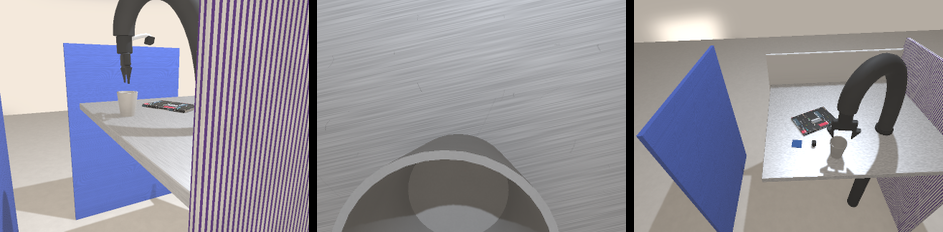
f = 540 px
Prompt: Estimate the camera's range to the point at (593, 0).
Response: 25.4 centimeters

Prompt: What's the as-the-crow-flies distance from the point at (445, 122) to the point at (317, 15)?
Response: 7.6 centimeters

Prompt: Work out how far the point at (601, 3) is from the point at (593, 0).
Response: 0.4 centimeters

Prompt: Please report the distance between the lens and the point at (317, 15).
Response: 25.8 centimeters

